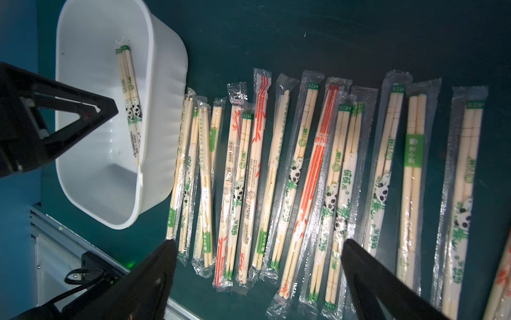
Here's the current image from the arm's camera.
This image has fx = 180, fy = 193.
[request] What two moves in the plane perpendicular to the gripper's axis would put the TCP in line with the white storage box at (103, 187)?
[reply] It's 22.9 cm to the left and 7.6 cm down.
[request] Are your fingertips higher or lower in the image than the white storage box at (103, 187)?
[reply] In the image, the fingertips appear lower than the white storage box at (103, 187).
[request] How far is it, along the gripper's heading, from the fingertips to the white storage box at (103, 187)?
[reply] About 15.4 cm.
